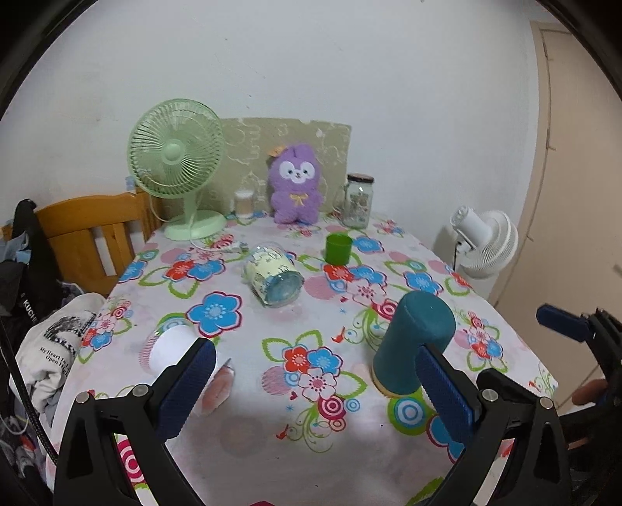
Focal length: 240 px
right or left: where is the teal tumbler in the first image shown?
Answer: right
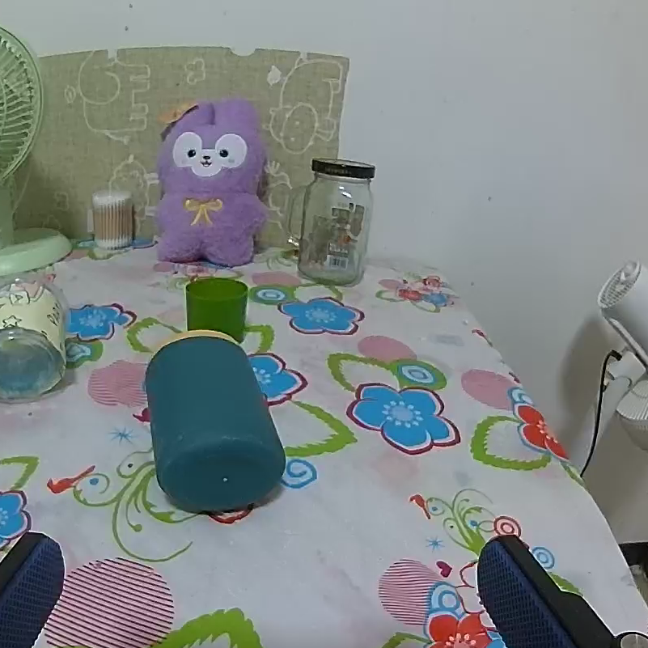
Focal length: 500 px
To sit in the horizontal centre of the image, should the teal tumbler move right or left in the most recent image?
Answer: right
